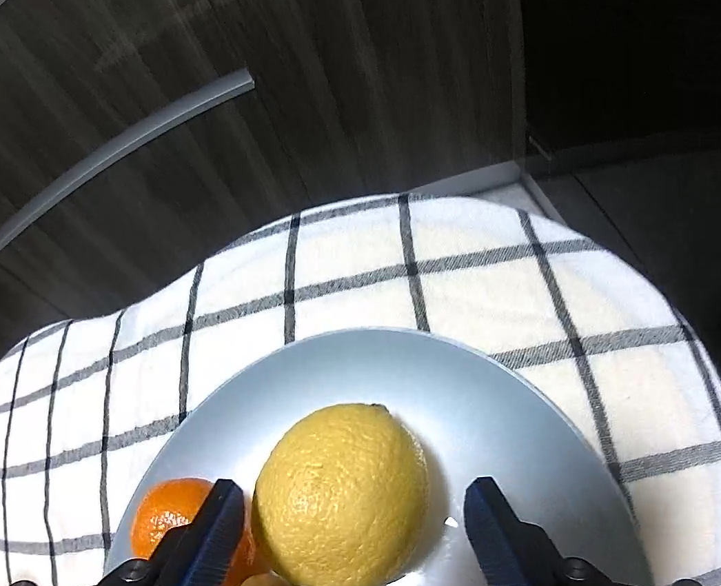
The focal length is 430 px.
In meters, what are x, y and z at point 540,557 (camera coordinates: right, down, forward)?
(0.038, 0.053, 0.069)

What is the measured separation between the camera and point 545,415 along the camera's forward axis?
0.415 feet

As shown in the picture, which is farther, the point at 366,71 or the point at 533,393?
the point at 366,71

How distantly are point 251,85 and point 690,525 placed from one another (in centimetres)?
65.9

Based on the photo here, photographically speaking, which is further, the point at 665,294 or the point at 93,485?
the point at 665,294

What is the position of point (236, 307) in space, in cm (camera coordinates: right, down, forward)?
(-6.6, 0.7, 21.8)

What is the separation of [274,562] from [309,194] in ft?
2.296

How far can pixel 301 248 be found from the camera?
22.9cm

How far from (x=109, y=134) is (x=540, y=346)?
64.7 centimetres

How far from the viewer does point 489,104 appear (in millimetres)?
666

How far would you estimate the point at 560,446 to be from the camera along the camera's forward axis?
0.398ft

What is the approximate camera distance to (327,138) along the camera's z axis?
0.665 meters

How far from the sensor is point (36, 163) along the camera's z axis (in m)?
0.514

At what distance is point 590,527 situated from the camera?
10.6cm

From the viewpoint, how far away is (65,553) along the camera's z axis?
16.3 centimetres

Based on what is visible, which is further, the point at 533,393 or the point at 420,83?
the point at 420,83

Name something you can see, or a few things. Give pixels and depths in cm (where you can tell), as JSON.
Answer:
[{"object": "plate", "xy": [484, 396], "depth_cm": 14.0}, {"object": "checked cloth", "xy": [415, 271], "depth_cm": 20.1}, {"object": "lemon", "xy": [342, 507], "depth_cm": 9.9}, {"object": "tangerine", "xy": [167, 520]}]

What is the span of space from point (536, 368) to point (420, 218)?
9.9cm
